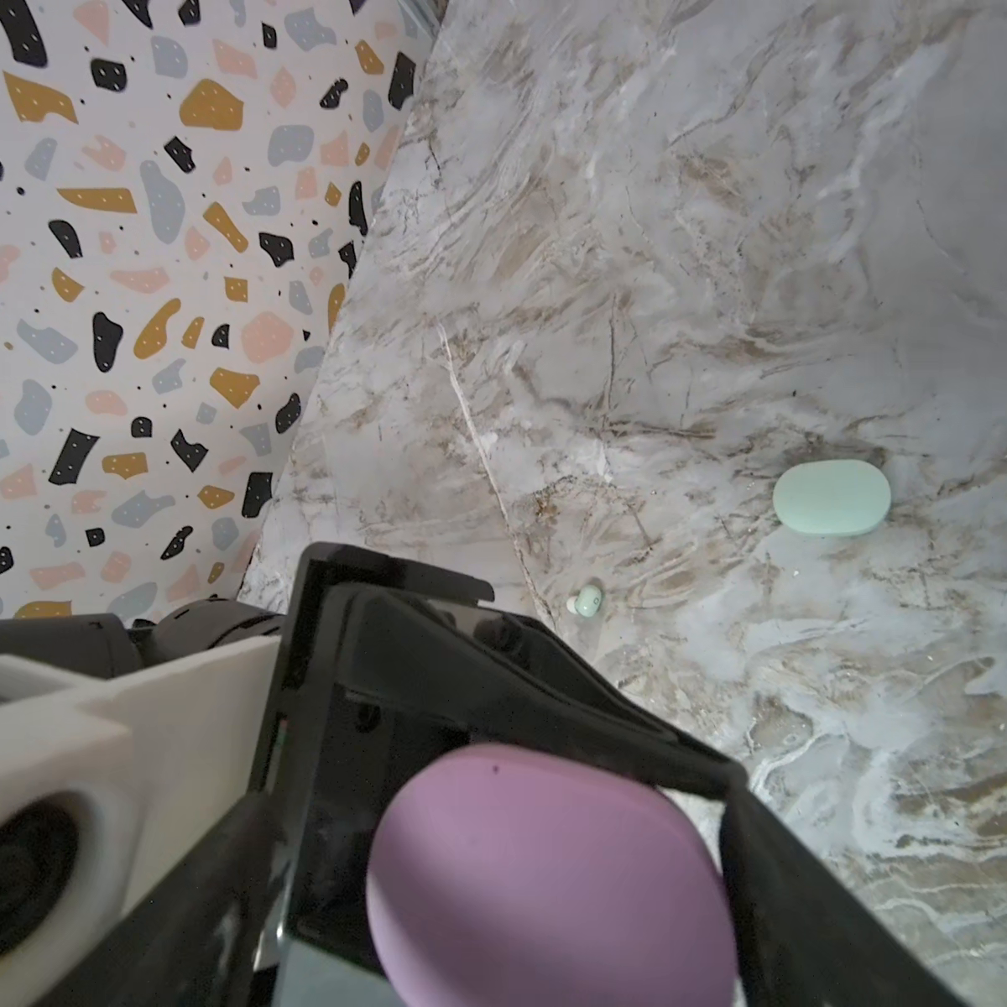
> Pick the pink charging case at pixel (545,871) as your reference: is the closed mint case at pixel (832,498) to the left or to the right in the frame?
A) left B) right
B
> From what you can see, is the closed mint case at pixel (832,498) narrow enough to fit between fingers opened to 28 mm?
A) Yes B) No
B
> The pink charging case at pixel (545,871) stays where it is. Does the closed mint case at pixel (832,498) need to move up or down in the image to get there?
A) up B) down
B
